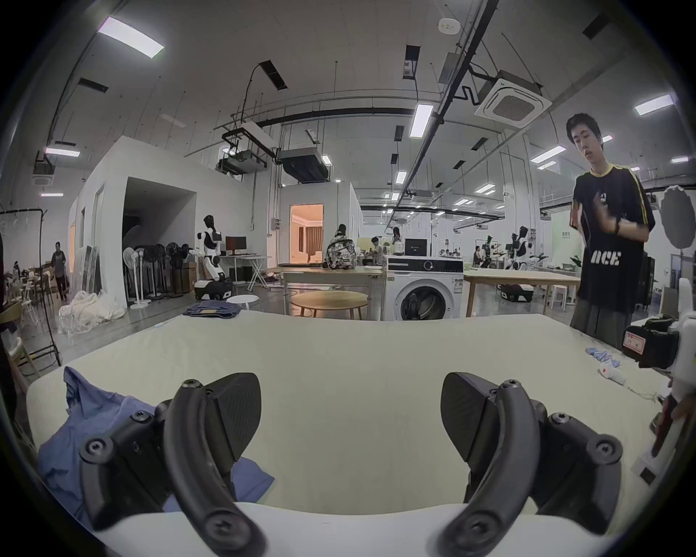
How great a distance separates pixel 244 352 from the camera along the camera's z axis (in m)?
0.574

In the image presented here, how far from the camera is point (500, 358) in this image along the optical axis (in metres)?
0.525

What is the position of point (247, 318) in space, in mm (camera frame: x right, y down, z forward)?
(-475, 187, 889)

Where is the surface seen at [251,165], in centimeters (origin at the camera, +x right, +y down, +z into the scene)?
(-278.0, -325.5, 493.9)

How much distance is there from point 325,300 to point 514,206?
21.864 ft

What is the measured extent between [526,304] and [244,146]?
792.0 centimetres

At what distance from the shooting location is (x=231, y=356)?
536 mm

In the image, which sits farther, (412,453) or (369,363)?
(369,363)

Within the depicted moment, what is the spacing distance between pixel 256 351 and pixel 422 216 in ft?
26.798

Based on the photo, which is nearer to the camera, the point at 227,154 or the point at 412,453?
the point at 412,453

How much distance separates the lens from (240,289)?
4.377 metres

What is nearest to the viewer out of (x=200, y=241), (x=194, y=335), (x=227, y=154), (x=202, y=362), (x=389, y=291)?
(x=202, y=362)

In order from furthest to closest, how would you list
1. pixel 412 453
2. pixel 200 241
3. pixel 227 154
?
pixel 227 154, pixel 200 241, pixel 412 453

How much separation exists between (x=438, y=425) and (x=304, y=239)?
22.260ft

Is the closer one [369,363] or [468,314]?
[369,363]

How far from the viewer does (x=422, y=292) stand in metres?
1.467

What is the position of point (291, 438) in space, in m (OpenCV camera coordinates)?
(-0.101, 0.284, 0.287)

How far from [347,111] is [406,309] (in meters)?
3.885

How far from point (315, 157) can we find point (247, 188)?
8.212 ft

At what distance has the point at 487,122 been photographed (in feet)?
13.679

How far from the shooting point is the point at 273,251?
6.200 m

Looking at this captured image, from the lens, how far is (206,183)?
13.201 ft

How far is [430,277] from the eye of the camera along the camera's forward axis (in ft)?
4.572
